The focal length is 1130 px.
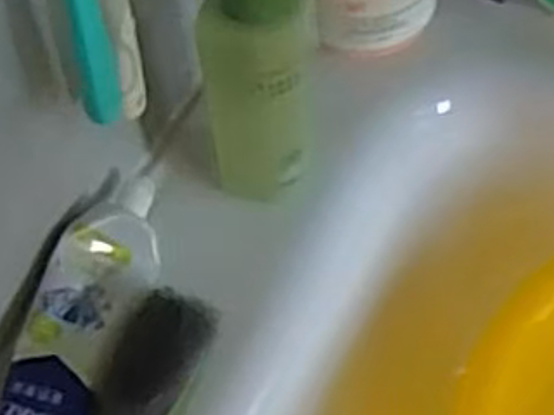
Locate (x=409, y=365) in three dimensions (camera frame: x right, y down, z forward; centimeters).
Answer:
(6.7, 7.9, 56.9)

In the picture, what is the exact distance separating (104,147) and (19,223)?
6.6 centimetres

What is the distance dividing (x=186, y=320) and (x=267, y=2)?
13.7 cm

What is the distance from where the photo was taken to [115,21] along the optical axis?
16.50 inches

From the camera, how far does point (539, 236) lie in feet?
1.92

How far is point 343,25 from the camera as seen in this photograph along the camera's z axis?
0.56 meters

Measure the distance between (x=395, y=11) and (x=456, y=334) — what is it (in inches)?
6.57

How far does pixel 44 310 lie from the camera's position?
48.4cm

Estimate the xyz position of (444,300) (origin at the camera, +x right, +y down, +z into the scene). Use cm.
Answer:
(8.6, 4.7, 57.9)

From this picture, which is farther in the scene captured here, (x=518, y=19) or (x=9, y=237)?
(x=518, y=19)

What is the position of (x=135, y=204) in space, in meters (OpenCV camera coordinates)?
(-0.065, -0.001, 0.524)

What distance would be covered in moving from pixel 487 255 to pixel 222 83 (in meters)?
0.19

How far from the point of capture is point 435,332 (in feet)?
1.89

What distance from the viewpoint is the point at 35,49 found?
0.44 m

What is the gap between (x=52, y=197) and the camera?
0.50m

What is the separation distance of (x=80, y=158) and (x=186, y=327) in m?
0.09

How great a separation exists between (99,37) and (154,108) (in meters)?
0.16

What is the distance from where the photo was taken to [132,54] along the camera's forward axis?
17.37 inches

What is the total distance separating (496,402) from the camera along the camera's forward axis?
49.4 centimetres
